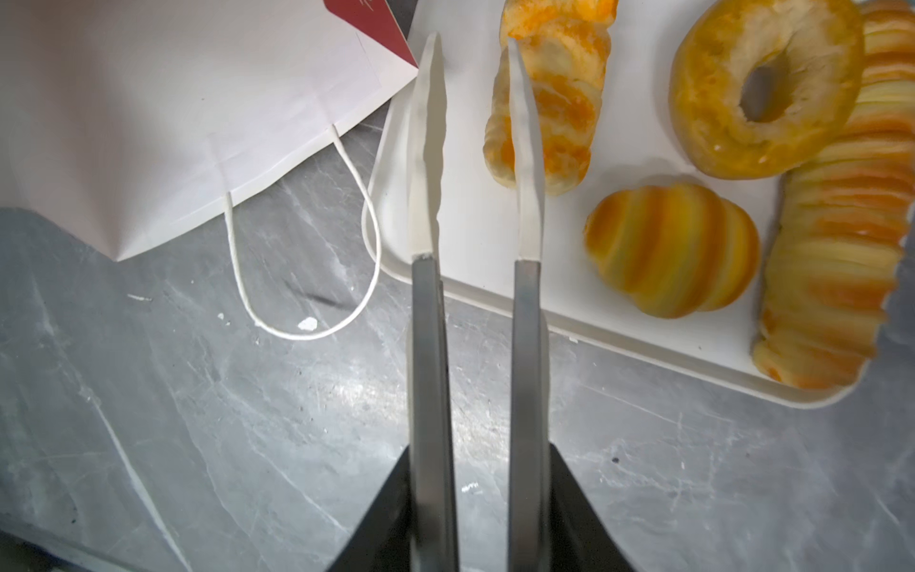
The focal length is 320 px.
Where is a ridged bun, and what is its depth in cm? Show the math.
Position in the image: (673, 250)
Endpoints: (659, 185), (687, 314)
Span in pixels = sqrt((687 - 659)**2 + (314 - 185)**2) = 132 px
Physical span ~ 6.5 cm
Depth = focal length * physical span / span in pixels = 320 * 6.5 / 132 = 15.8 cm
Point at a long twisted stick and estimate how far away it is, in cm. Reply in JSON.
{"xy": [837, 258], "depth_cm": 16.5}
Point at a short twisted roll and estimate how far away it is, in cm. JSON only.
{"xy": [559, 99], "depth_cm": 15.6}
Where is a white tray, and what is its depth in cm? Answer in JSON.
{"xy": [475, 237], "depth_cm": 20.7}
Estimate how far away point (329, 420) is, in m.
0.217
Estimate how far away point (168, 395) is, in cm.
22.5
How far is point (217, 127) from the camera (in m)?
0.216
